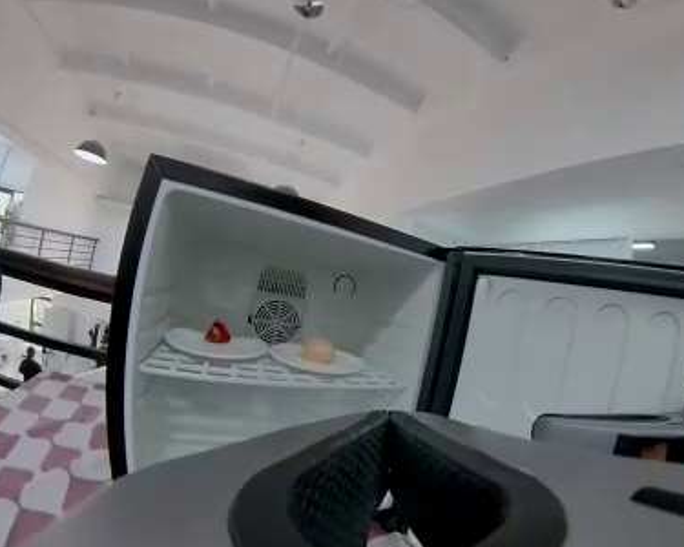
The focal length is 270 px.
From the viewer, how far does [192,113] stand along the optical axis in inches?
116.24

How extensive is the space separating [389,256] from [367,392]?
10.81 inches

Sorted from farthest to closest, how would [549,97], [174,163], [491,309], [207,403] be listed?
[549,97] → [207,403] → [491,309] → [174,163]

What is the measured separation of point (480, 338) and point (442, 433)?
0.921ft

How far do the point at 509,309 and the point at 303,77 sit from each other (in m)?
3.331

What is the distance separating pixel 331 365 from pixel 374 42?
10.373ft

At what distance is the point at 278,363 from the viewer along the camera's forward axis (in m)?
0.390

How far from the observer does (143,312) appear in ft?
0.863

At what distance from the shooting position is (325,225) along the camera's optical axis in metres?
0.319

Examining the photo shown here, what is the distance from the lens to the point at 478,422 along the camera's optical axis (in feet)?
0.980

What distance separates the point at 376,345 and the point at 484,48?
9.708 feet

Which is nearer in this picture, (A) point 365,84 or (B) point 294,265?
(B) point 294,265

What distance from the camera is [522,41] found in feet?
5.773

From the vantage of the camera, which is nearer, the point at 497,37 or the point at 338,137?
the point at 497,37

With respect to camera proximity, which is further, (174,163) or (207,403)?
(207,403)

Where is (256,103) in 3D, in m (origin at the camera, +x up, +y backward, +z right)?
(2.026, -3.002, -1.073)

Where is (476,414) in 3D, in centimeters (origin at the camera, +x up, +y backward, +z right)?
(-18.5, -30.2, 17.0)

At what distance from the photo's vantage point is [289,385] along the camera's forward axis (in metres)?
0.322

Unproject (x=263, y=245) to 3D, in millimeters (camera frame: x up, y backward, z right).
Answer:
(48, -466, -133)

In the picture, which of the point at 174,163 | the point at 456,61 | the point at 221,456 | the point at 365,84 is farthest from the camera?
the point at 365,84

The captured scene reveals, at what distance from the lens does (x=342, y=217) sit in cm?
32.5

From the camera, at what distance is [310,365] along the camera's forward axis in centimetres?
39.8

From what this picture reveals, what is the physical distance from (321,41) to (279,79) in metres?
0.635
